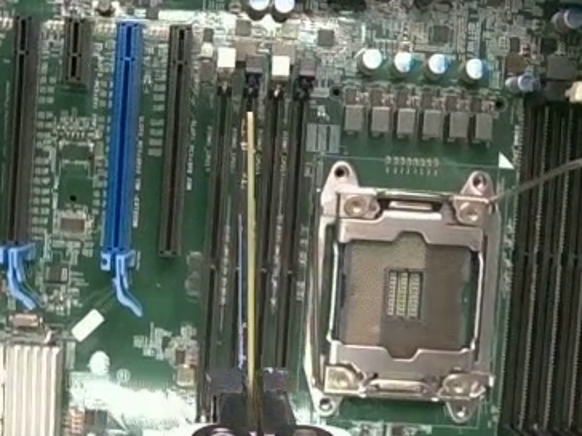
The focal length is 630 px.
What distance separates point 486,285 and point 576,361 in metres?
0.051

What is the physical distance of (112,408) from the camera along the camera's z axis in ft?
0.827

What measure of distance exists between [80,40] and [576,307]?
0.225m

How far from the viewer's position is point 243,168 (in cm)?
25.0

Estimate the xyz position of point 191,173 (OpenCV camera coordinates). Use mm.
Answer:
(-40, -18, 250)

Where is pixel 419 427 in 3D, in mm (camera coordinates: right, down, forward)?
(52, 86, 268)

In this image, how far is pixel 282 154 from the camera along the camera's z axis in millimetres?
253

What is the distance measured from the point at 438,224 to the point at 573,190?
57 mm

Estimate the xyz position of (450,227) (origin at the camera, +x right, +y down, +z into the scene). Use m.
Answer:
(0.063, 0.004, 0.259)

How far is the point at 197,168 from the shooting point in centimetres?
25.0

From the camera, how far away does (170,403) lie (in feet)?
0.835

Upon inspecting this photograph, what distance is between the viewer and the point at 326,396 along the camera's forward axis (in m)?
0.260

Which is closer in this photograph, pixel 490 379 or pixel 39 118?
pixel 39 118

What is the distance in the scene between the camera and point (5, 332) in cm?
24.5

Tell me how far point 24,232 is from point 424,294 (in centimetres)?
16.2

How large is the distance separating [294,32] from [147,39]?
0.193 feet

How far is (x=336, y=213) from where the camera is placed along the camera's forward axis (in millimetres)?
256

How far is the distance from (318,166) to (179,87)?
0.210 feet

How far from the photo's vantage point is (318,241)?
25.6 centimetres
